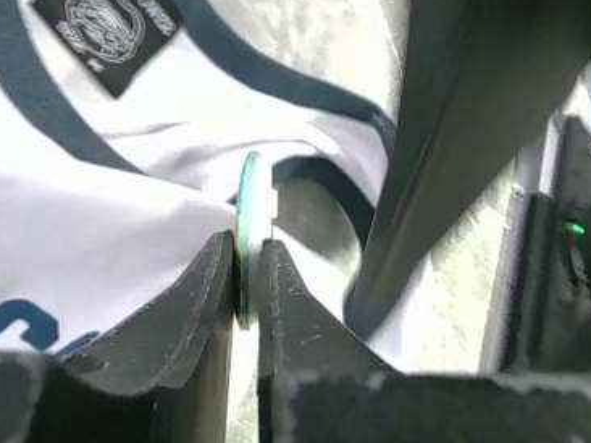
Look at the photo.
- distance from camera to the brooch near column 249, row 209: 0.14 m.
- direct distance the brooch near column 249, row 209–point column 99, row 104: 0.09 m.
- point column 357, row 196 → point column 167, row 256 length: 0.12 m.
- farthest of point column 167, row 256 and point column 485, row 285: Point column 485, row 285.
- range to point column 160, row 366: 0.08 m.
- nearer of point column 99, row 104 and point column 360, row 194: Point column 99, row 104.
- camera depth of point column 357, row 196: 0.29 m.
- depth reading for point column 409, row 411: 0.03 m.
